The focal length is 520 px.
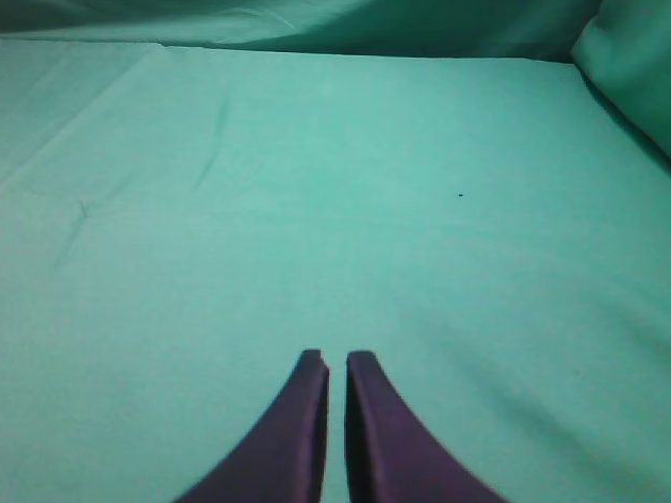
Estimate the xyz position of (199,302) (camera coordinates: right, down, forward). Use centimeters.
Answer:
(-8.2, 3.0, 31.6)

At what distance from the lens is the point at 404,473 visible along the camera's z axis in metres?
0.071

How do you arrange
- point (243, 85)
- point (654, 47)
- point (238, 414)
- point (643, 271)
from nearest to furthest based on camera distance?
point (238, 414) < point (643, 271) < point (654, 47) < point (243, 85)

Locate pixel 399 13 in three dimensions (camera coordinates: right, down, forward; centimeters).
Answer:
(8.1, -29.9, 64.7)

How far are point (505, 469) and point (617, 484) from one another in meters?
0.047

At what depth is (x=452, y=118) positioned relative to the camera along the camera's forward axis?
20.37 inches

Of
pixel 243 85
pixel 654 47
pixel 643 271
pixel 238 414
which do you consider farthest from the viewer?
pixel 243 85

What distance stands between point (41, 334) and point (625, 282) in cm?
34.7

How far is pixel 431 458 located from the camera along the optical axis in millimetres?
75

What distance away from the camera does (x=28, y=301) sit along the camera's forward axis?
31.4 centimetres

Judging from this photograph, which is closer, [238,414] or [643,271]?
[238,414]

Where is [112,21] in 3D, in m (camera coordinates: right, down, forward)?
(-0.307, -0.316, 0.715)

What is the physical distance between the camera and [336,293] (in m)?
0.323

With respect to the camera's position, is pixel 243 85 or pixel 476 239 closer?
pixel 476 239

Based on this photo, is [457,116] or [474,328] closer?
[474,328]

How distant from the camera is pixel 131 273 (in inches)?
13.18

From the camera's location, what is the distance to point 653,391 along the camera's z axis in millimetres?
267

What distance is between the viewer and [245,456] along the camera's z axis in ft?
0.243

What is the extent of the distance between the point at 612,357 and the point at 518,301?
0.189 ft

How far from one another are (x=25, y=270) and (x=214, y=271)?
0.119 m

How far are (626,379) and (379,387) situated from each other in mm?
231

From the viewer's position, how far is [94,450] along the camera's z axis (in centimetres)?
24.3

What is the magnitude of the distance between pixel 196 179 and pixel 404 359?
239mm
